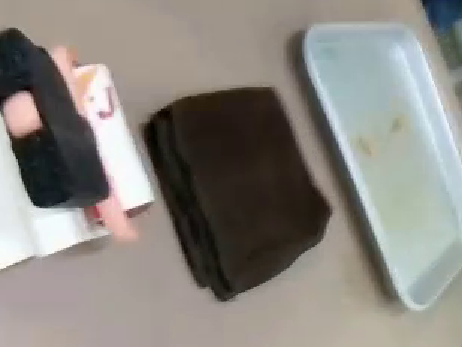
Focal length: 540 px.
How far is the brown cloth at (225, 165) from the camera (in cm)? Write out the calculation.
Physical span: about 17.5 cm
Edge pixels: (193, 97), (277, 274)
Span in the image = sqrt((277 - 193)^2 + (274 - 97)^2) = 196 px
Depth = focal length * physical span / span in the image = 540 * 17.5 / 196 = 48.2 cm
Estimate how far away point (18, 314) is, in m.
0.320
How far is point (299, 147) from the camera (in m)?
0.545
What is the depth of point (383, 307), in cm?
62.3
